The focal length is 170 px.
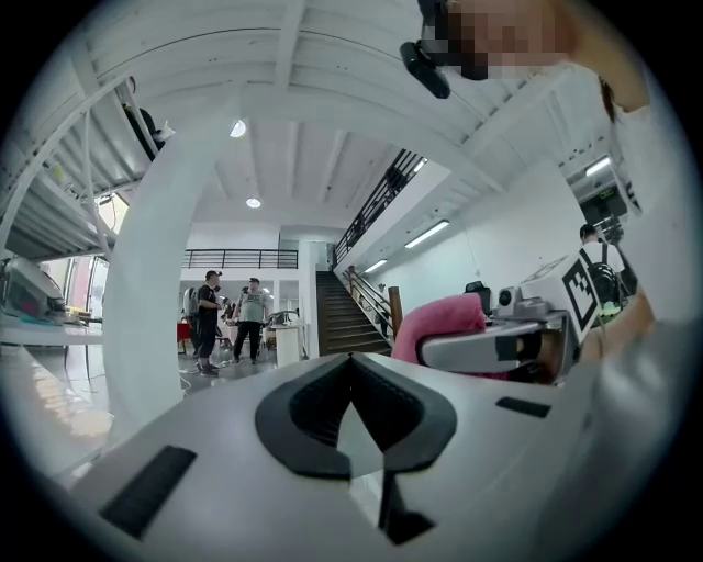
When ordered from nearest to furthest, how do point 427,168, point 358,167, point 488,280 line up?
point 427,168
point 488,280
point 358,167

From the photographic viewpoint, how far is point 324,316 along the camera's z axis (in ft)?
7.905

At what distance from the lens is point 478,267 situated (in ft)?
8.203

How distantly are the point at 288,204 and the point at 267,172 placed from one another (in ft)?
6.016

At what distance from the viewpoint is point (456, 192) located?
7.487 ft

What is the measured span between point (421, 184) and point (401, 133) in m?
0.991

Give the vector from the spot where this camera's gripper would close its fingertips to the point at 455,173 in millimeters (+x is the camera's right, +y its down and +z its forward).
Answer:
(1258, -1319, 1504)

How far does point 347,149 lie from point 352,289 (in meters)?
4.600

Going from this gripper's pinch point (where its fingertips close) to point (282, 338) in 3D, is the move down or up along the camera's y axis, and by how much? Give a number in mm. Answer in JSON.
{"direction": "down", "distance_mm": 713}

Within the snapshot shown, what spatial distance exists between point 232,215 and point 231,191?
1.025m

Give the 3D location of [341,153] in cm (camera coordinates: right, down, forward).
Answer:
(-33.3, -422.9, 480.1)

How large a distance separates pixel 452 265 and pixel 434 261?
500mm

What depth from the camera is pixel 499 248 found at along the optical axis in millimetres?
2106

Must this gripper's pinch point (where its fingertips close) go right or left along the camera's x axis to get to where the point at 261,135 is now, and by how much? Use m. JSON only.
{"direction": "left", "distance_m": 2.702}

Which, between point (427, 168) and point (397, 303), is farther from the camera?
point (397, 303)

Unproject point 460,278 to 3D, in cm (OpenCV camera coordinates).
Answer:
(213.1, 0.6, 286.6)

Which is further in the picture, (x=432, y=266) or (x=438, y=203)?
(x=432, y=266)

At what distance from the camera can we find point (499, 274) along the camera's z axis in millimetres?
2131

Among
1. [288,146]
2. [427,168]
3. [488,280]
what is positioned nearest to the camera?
[427,168]

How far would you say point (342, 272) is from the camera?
19.287 ft

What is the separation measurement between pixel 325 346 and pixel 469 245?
3039 mm

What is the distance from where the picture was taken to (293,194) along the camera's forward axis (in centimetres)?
655.3

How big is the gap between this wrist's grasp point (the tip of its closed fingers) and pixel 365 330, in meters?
3.369

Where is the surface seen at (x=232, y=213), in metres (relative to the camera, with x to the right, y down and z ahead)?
(-5.082, -2.773, 5.937)

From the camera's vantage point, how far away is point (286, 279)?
625.3 cm

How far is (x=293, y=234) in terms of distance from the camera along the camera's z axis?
7473 mm

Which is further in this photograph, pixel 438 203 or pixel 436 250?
pixel 436 250
